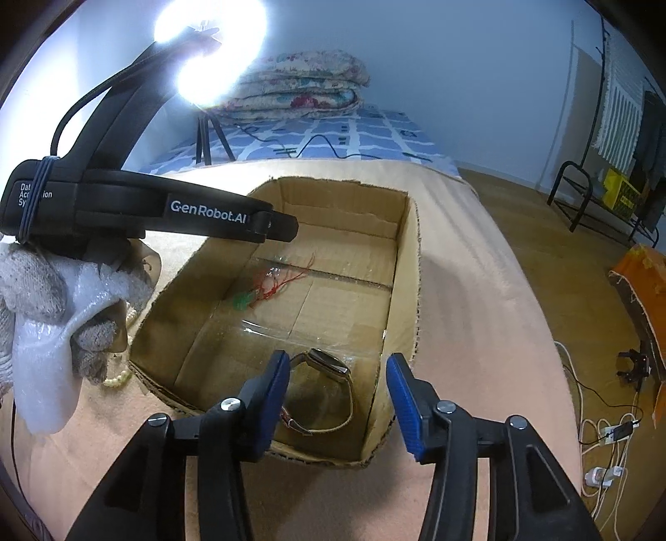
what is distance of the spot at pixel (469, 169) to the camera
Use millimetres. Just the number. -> 1439
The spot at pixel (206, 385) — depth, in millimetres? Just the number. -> 173
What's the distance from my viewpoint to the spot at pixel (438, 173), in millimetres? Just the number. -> 473
